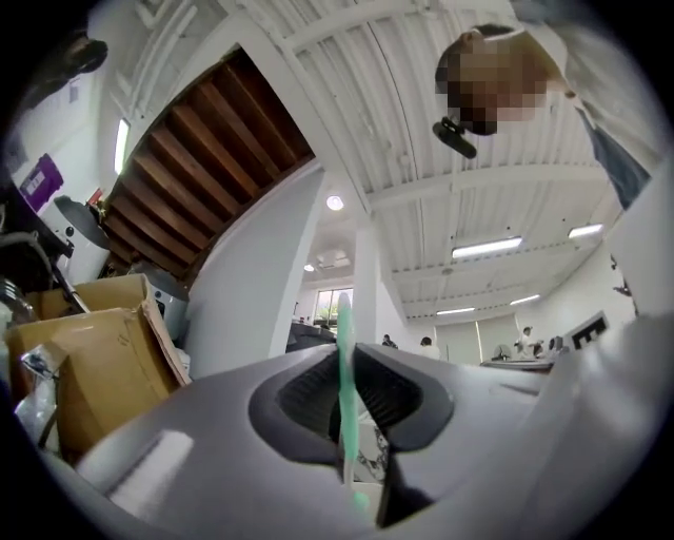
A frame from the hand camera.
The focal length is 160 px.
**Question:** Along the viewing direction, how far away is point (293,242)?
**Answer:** 90.6 cm

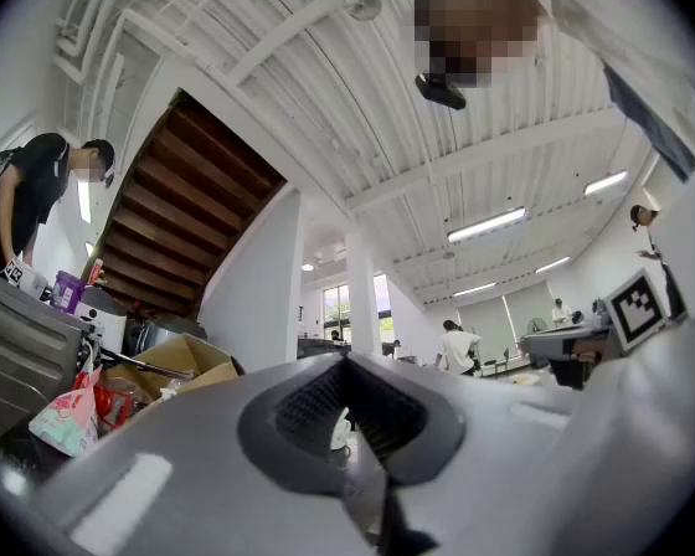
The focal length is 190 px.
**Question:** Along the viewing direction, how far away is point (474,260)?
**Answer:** 321.6 cm

